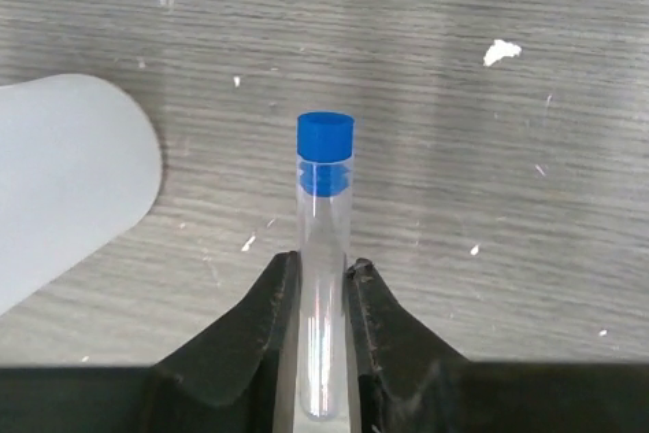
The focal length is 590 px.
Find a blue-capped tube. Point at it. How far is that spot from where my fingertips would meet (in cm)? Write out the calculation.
Where the fingertips would meet: at (320, 271), depth ~ 14.9 cm
Blue-capped tube: at (325, 130), depth ~ 12.6 cm
Ahead = object depth - fingertip depth = 12.6 - 14.9 = -2.3 cm
Right of the fingertips ~ 0.1 cm
Down from the fingertips ~ -3.2 cm
Straight-line distance = sqrt(ahead**2 + right**2 + down**2) = sqrt((-2.3)**2 + 0.1**2 + (-3.2)**2) = 3.9 cm
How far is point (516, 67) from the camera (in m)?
0.172
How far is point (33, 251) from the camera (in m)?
0.147
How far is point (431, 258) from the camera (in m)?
0.197
